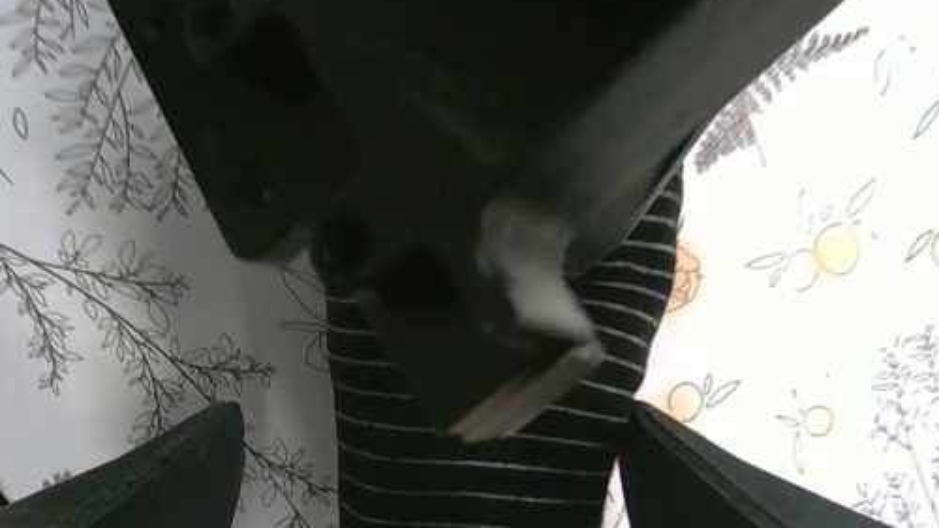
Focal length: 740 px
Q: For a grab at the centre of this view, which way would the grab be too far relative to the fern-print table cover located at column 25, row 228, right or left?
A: right
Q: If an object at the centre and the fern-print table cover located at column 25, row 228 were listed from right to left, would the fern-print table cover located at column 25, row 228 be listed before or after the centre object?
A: after
